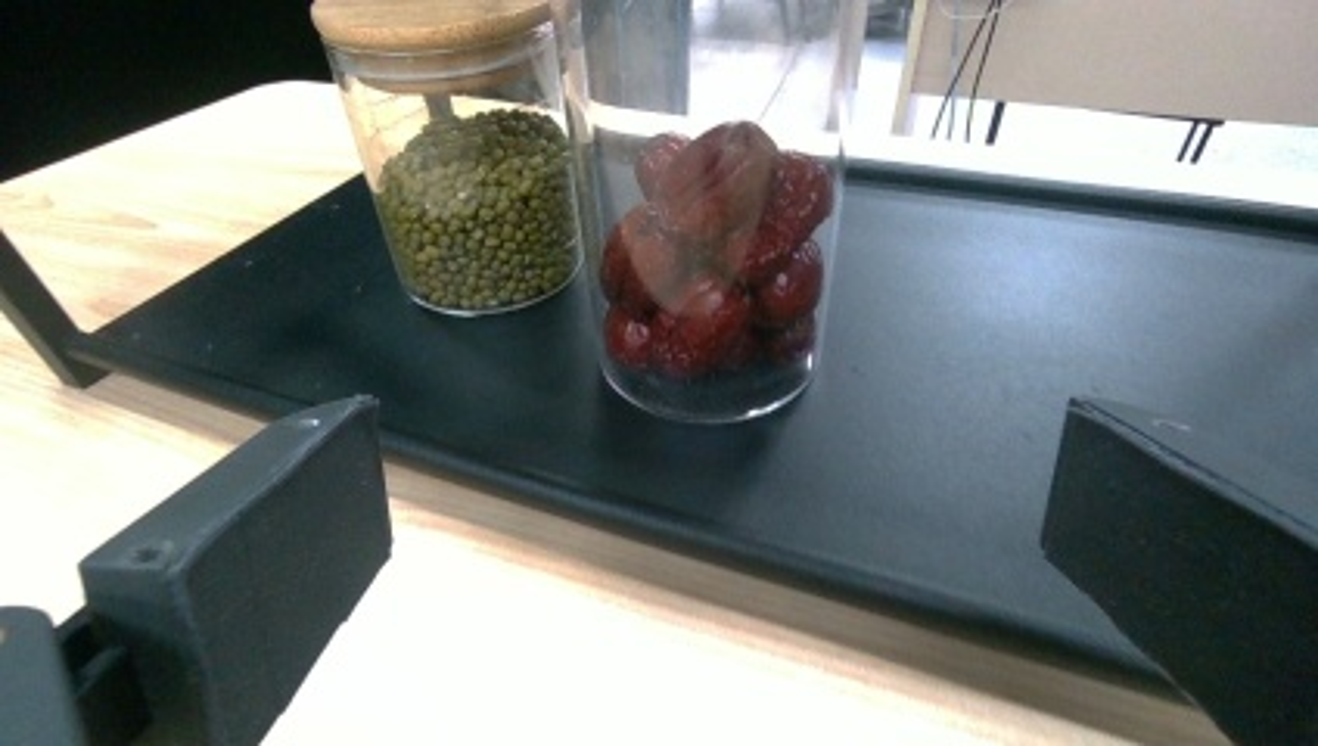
Work out whether the red fruit at (788, 293) or the red-fruit jar at (710, 85) is the more distant one.
the red fruit
Determine whether the red fruit at (788, 293) is wider than 4 centimeters. (yes/no)
no
distance the red-fruit jar at (710, 85) and the red fruit at (788, 293)
(in cm)
5.2 centimeters
